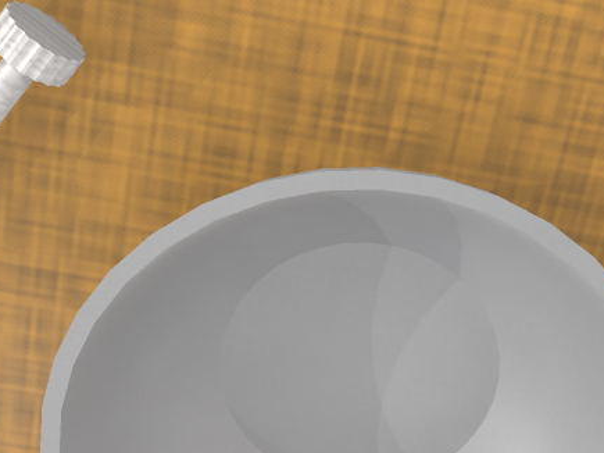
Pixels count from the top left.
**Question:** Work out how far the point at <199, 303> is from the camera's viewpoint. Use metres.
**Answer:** 0.179

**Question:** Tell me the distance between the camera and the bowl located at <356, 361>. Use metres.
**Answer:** 0.187

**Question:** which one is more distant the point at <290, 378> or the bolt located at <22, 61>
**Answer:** point at <290, 378>

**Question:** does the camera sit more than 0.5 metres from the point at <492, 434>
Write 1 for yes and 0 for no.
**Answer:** 0

